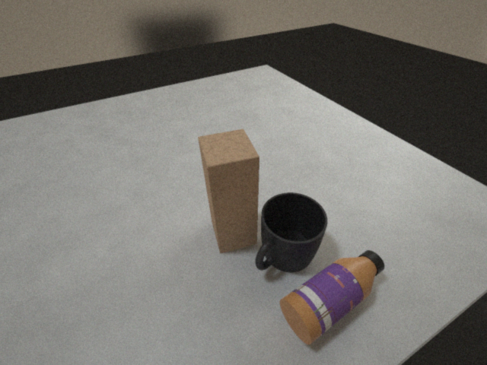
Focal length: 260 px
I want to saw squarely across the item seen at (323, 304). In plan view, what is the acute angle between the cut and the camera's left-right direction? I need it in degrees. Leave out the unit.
59
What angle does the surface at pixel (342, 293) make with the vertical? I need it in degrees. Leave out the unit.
62
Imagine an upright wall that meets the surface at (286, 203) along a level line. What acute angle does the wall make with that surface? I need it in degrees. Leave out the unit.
1
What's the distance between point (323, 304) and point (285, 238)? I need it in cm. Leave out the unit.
12.9
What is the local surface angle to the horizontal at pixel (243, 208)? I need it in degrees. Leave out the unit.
90
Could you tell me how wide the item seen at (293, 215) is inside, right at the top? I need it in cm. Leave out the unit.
7.8
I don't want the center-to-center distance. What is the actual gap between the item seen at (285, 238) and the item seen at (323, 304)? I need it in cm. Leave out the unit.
2.0
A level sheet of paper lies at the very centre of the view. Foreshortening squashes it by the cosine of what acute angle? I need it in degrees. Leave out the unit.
47
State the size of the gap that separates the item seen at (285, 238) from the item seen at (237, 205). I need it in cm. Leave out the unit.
0.5
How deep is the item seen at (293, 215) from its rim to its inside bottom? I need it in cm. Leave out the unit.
7.6
